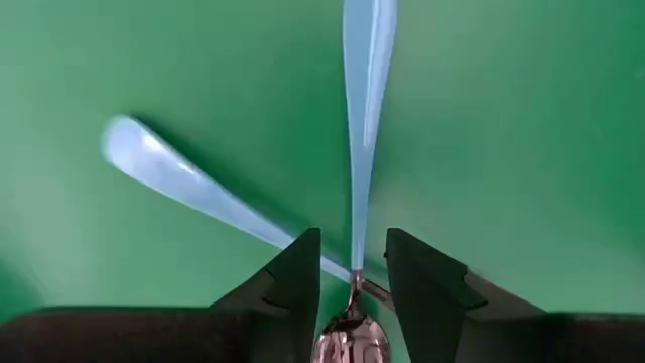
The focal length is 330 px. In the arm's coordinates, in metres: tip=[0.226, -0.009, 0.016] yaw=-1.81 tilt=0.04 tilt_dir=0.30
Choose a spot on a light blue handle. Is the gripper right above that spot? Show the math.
Light blue handle: at (370, 14)
Where the gripper would land: (352, 216)
Gap right in the picture ≈ 0.003 m
Gap up in the picture ≈ 0.071 m
Picture right, in the arm's axes = (cos(yaw), sin(yaw)) = (cos(-1.81), sin(-1.81)) = (-0.237, -0.972)
Picture up, in the arm's axes = (-sin(yaw), cos(yaw)) = (0.972, -0.237)
Move = gap right * picture right + gap up * picture up = 0.003 * (-0.237, -0.972) + 0.071 * (0.972, -0.237) = (0.068, -0.020) m
New position = tip + move = (0.226, -0.009) + (0.068, -0.020) = (0.294, -0.029) m
Distance to move = sqrt(0.068^2 + (-0.020)^2) = 0.071 m
Lined up (within 0.02 m)? 0.071 >= 0.02, so no
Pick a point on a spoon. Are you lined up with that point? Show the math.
Spoon: at (353, 341)
Where the gripper would land: (352, 216)
Gap right in the picture ≈ 0.002 m
Gap up in the picture ≈ -0.053 m
Picture right, in the arm's axes = (cos(yaw), sin(yaw)) = (cos(-1.81), sin(-1.81)) = (-0.237, -0.972)
Picture up, in the arm's axes = (-sin(yaw), cos(yaw)) = (0.972, -0.237)
Move = gap right * picture right + gap up * picture up = 0.002 * (-0.237, -0.972) + (-0.053) * (0.972, -0.237) = (-0.052, 0.011) m
New position = tip + move = (0.226, -0.009) + (-0.052, 0.011) = (0.174, 0.002) m
Distance to move = sqrt((-0.052)^2 + 0.011^2) = 0.053 m
Lined up (within 0.02 m)? 0.053 >= 0.02, so no
